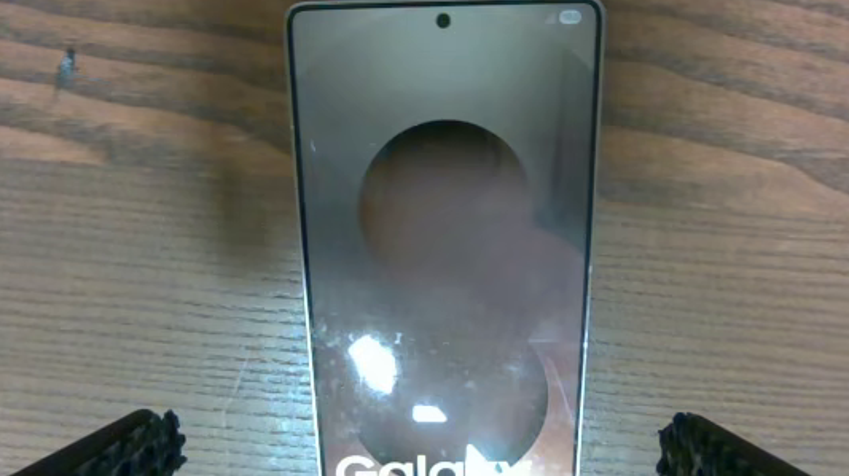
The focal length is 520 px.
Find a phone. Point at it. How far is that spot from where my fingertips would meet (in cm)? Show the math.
Where the fingertips would meet: at (415, 442), depth ≈ 9.5 cm
Phone: at (446, 85), depth ≈ 12.7 cm
Forward = object depth - fingertip depth = 12.7 - 9.5 = 3.2 cm
Right of the fingertips ≈ 0.7 cm
Down from the fingertips ≈ -7.7 cm
Straight-line distance = √(forward² + right² + down²) = √(3.2² + 0.7² + (-7.7)²) = 8.4 cm
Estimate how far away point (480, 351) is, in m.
0.14
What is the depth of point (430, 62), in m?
0.12
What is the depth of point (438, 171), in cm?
13.2
